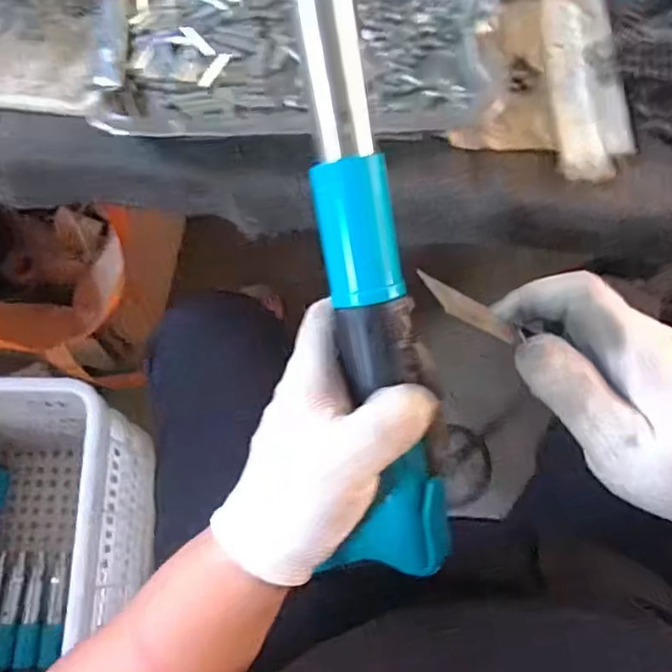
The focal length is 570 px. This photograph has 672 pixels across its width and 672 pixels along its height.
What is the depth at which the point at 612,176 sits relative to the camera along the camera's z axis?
0.379m

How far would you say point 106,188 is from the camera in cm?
41.8

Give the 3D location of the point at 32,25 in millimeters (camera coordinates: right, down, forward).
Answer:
(-205, -206, 417)

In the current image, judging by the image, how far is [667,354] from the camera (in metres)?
0.230

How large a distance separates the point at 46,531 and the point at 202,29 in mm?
772

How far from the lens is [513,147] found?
1.279ft

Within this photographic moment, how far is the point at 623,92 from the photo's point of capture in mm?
403

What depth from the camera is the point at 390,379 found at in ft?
0.812

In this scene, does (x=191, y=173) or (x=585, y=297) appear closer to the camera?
(x=585, y=297)

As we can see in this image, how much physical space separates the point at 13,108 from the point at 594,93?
15.01 inches

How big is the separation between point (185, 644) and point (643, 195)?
370mm

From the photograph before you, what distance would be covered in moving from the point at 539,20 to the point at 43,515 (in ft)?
2.938

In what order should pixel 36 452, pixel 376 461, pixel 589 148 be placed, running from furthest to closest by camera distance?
1. pixel 36 452
2. pixel 589 148
3. pixel 376 461

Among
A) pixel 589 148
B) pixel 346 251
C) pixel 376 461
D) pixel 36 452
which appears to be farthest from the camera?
pixel 36 452

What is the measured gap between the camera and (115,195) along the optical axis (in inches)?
16.57

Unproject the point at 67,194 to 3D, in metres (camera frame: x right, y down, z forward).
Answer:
(-0.191, -0.098, 0.425)

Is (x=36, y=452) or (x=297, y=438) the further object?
(x=36, y=452)

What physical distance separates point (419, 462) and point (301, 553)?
0.225 ft

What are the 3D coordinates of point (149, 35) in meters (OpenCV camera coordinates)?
(-0.121, -0.192, 0.401)

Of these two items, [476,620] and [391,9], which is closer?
[476,620]

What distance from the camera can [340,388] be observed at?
24.6 cm

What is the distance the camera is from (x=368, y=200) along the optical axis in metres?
0.243

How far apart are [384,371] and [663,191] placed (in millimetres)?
249
